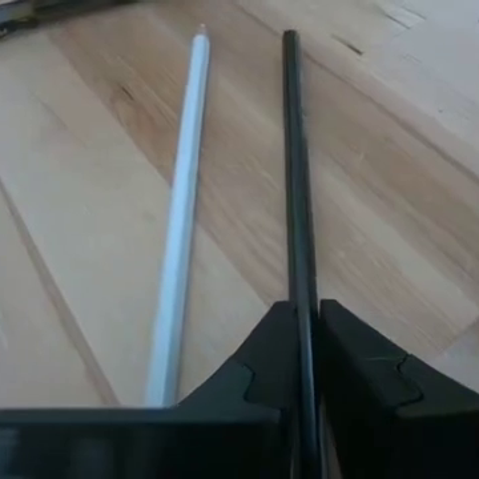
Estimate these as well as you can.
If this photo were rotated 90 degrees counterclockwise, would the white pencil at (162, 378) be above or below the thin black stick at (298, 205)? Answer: Below.
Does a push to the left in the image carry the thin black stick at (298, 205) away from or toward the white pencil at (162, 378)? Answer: Toward.
